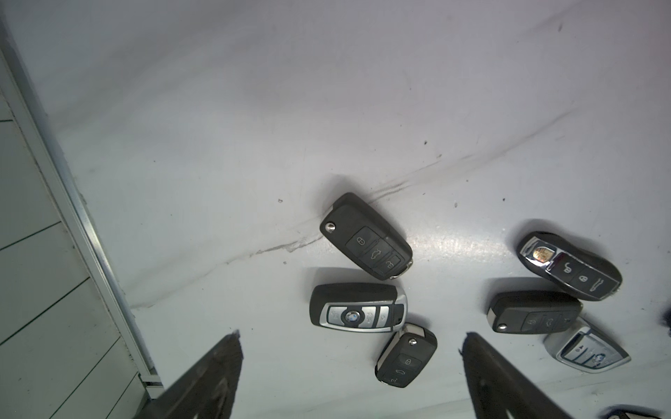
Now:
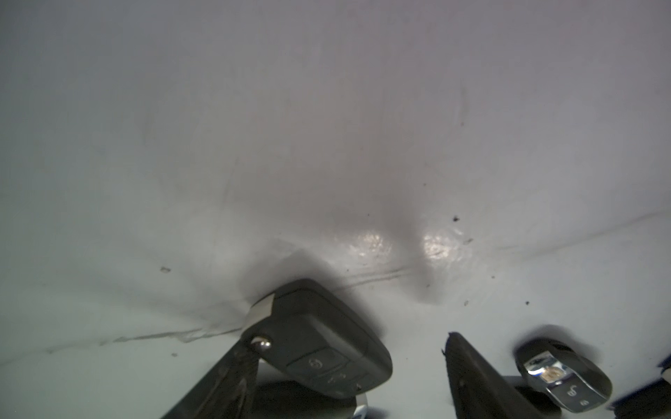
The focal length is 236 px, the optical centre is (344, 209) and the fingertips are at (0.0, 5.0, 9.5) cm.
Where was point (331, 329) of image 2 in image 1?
[364, 215]
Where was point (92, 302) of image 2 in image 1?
[247, 226]
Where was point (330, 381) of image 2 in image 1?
[372, 257]
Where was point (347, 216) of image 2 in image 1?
[364, 151]
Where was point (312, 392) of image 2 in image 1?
[367, 282]
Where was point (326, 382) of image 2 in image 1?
[370, 257]
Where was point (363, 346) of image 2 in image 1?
[386, 230]
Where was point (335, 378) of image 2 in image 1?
[374, 254]
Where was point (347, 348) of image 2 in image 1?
[376, 229]
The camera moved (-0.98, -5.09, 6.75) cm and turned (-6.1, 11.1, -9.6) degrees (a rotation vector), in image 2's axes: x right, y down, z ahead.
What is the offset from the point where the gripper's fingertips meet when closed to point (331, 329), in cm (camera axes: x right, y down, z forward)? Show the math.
In image 1: (364, 215)
Lens distortion: small
Without the rotation = (364, 215) rotated by (6.1, -11.1, 9.6) degrees = (319, 189)
Disparity in y = 189 - 329 = -140 px
Pixels from centre = 189 - 209 = -20 px
Depth = (focal length * move down - pixels from centre * move ahead) / disparity = (236 * (-5.09) - (-20) * 6.75) / (-140) = (-1201.24 - (-135)) / (-140) = -1066.24 / (-140) = 7.6 cm
Right of the camera ≈ -0.4 cm
Down from the camera ≈ 3.6 cm
From the fingertips = (right, down, depth) - fingertips = (-0.4, 3.6, 7.6) - (0.0, 5.0, 9.5) = (-0.4, -1.4, -1.9) cm
Is that point where the fingertips would close? no
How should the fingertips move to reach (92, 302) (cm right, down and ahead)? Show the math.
In image 1: (247, 226)
Lens distortion: small
Without the rotation = (247, 226) rotated by (6.1, -11.1, 9.6) degrees = (189, 179)
Disparity in y = 179 - 302 = -123 px
Pixels from centre = 179 - 209 = -30 px
Depth = (focal length * move down - pixels from centre * move ahead) / disparity = (236 * (-5.09) - (-30) * 6.75) / (-123) = (-1201.24 - (-202.5)) / (-123) = -998.74 / (-123) = 8.1 cm
Right of the camera ≈ -8.7 cm
Down from the camera ≈ 3.0 cm
From the fingertips = (right, down, depth) - fingertips = (-8.7, 3.0, 8.1) - (0.0, 5.0, 9.5) = (-8.7, -2.0, -1.4) cm
Is that point where the fingertips would close? no
